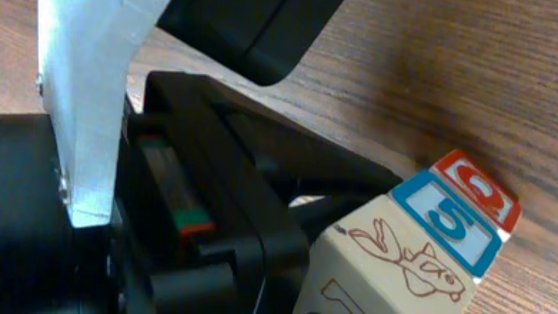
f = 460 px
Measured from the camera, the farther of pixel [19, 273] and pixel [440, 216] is pixel [440, 216].
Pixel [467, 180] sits 14 cm from the camera.
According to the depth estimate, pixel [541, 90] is 14 cm from the camera.
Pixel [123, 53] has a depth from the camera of 7 cm.
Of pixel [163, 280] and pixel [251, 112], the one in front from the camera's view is pixel [163, 280].
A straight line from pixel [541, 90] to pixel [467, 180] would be 4 cm long.
